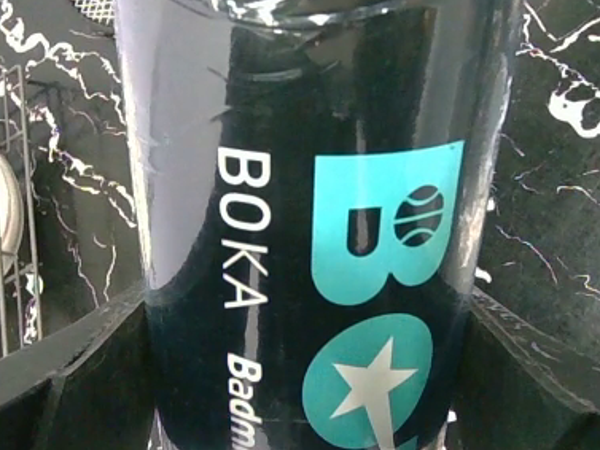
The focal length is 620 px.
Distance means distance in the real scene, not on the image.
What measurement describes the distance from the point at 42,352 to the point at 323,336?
4.4 centimetres

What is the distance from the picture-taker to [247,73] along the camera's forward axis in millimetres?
79

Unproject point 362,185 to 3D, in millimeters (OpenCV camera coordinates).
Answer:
(9, -6, 85)

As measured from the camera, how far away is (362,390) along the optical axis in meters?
0.103

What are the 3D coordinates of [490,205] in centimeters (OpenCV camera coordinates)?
(9.0, -0.9, 29.2)

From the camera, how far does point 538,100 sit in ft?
0.947

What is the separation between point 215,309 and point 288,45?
43 mm

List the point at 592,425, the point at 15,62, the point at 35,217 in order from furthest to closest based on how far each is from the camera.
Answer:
the point at 15,62, the point at 35,217, the point at 592,425

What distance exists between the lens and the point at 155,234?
4.03 inches

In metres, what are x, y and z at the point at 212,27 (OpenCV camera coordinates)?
(-0.011, -0.025, 0.078)

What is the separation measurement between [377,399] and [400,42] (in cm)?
6.0

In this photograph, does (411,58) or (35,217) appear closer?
(411,58)

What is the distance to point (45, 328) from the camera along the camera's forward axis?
44.3cm

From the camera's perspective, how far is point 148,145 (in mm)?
94

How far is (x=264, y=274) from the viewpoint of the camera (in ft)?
0.303

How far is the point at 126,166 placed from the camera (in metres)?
0.429

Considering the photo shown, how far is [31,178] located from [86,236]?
0.073 metres

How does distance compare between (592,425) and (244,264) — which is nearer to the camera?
(592,425)

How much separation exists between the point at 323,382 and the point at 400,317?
0.054ft

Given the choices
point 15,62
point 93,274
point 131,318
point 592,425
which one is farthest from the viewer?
point 15,62

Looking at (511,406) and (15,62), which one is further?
(15,62)

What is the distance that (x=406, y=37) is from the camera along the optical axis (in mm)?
77

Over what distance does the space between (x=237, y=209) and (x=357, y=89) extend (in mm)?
24
